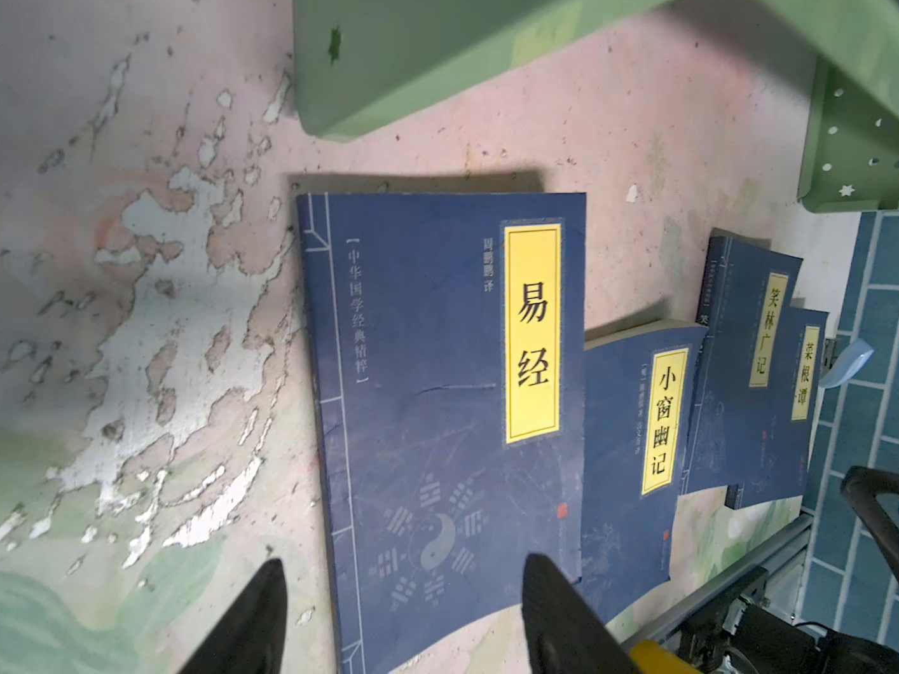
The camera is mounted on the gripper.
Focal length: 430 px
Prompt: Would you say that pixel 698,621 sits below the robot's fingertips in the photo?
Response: Yes.

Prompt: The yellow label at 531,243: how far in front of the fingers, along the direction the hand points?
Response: Approx. 117mm.

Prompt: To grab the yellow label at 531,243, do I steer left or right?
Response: Right.

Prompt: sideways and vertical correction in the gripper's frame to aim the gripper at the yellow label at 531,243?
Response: 57mm right / 36mm up.

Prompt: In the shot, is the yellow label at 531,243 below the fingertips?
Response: No.

